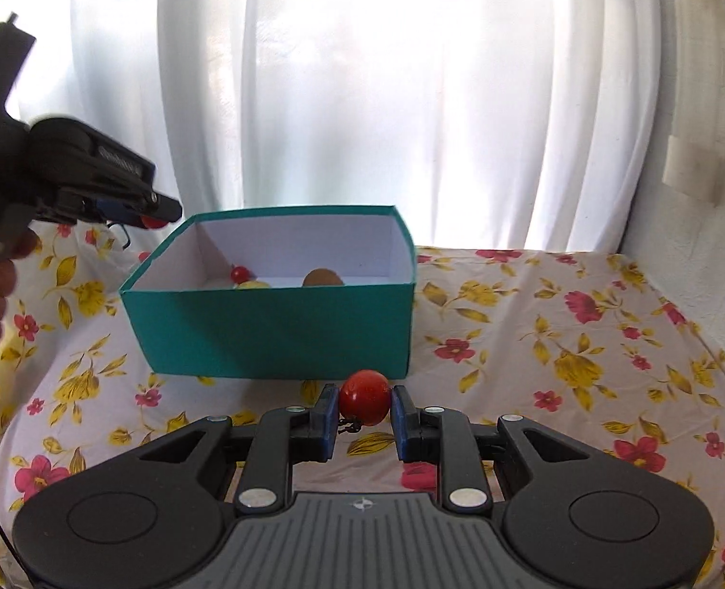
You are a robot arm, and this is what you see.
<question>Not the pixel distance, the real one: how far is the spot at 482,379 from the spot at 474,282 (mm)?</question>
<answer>198 mm</answer>
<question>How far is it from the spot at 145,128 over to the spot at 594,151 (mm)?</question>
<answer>780 mm</answer>
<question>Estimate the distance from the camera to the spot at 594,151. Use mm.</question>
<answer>490 mm</answer>
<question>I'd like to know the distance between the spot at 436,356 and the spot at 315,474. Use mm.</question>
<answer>185 mm</answer>
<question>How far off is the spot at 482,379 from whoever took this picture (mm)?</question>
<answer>345 mm</answer>
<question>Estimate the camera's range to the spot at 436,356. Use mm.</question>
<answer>378 mm</answer>
